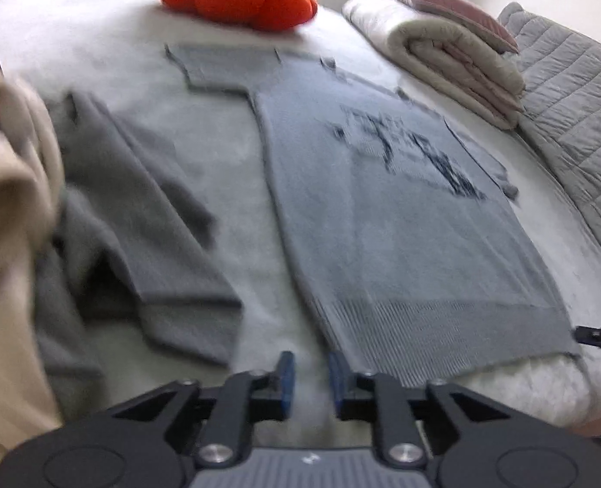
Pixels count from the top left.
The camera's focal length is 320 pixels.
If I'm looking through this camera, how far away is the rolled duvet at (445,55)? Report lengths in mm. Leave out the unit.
793

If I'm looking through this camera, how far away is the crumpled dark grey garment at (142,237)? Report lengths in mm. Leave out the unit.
147

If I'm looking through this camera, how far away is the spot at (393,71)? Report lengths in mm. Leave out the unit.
730

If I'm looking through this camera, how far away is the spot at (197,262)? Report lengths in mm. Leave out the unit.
158

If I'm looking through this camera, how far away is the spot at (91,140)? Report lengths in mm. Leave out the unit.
146

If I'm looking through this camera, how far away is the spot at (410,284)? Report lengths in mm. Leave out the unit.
233

